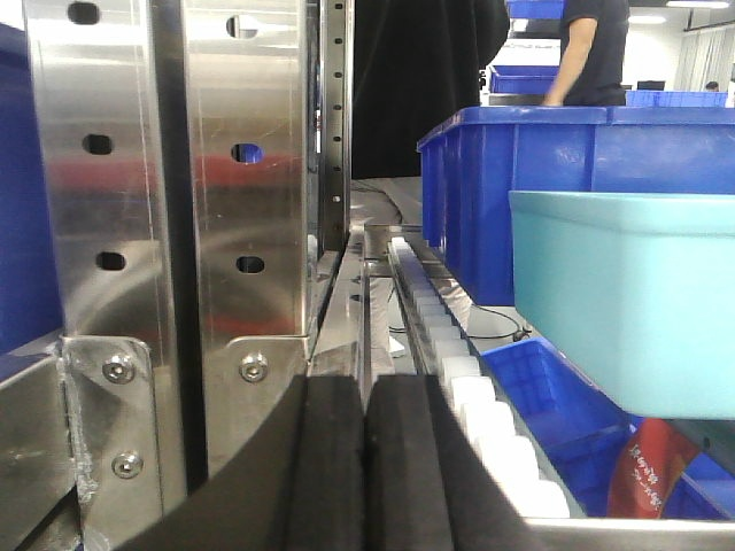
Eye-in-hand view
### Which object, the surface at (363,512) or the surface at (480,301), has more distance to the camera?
The surface at (480,301) is farther.

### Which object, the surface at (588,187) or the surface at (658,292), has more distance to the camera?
The surface at (588,187) is farther.

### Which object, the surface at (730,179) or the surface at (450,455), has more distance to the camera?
The surface at (730,179) is farther.

